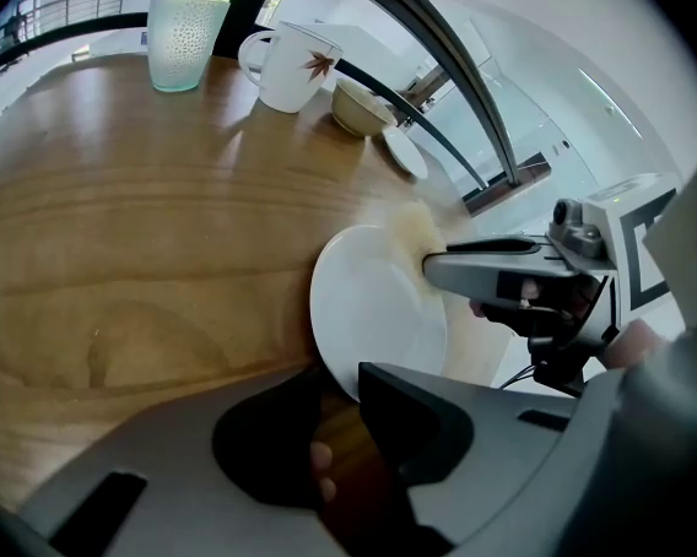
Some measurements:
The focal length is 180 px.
depth of the round white plate seen at 376,317 ... 0.146 m
camera depth of the surface at 238,165 ... 0.116 m
depth of the surface at 319,325 ... 0.106 m
sensor-to-surface at 497,247 distance ... 0.139 m
the surface at 497,247 distance from the round white plate seen at 376,317 ... 0.124 m
viewer distance to the surface at 454,136 ... 2.739 m
the surface at 274,314 observed depth ... 0.101 m
depth reading for the surface at 393,323 ... 0.152 m
